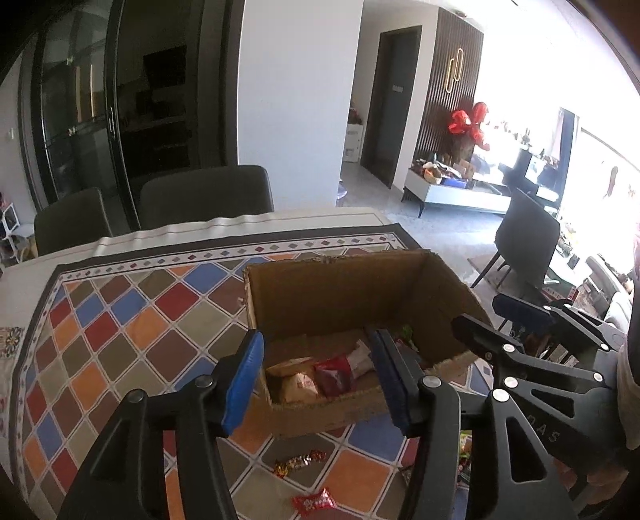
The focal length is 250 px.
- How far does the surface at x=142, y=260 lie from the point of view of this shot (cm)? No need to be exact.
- The depth is 44 centimeters.
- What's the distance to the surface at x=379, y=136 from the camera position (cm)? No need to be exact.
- I'd estimate 298 centimeters.
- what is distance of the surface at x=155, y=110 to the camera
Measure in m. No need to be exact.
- Its depth is about 2.12 meters.
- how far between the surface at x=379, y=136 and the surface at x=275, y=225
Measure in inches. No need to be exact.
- That's roughly 124 inches.
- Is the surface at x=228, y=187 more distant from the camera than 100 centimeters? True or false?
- False.
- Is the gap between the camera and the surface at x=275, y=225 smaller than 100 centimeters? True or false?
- True.
